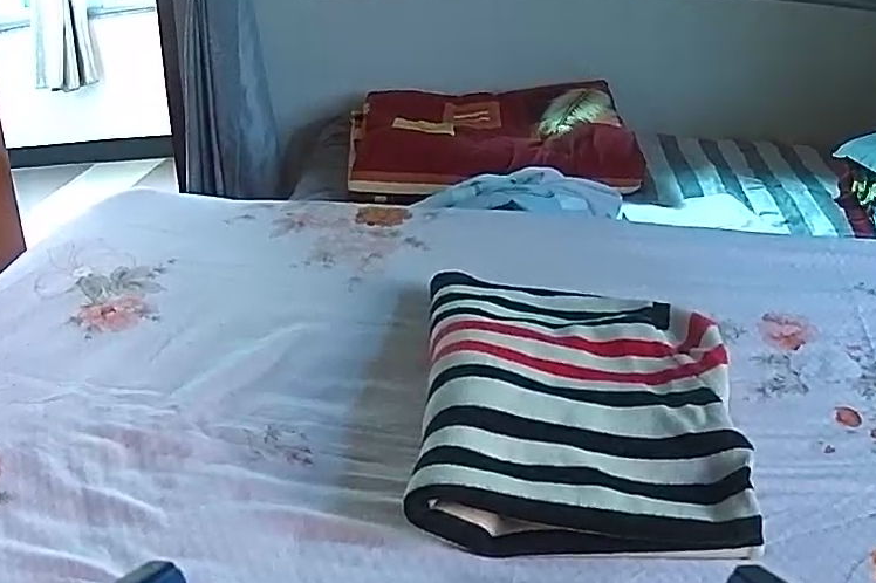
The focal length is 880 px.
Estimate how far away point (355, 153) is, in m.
1.786
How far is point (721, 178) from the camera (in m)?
1.890
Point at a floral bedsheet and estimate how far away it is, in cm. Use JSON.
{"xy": [196, 383], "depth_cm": 65.4}
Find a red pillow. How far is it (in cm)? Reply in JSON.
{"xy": [417, 145], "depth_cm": 180.2}
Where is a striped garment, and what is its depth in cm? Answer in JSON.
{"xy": [580, 431], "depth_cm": 52.8}
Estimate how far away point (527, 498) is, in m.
0.474
